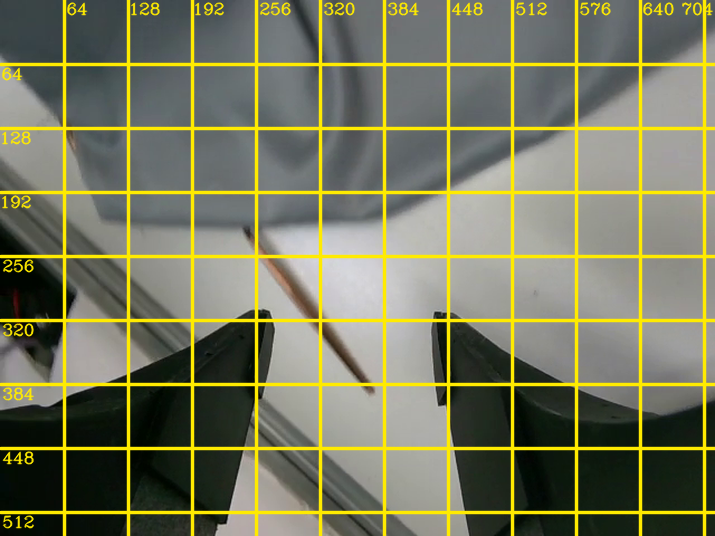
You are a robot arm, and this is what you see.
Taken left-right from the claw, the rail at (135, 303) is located 20 centimeters to the left.
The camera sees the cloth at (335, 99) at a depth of 27 centimeters.
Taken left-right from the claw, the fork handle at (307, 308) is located 4 centimeters to the left.
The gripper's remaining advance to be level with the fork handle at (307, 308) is 10 centimeters.
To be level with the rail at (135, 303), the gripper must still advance 14 centimeters.
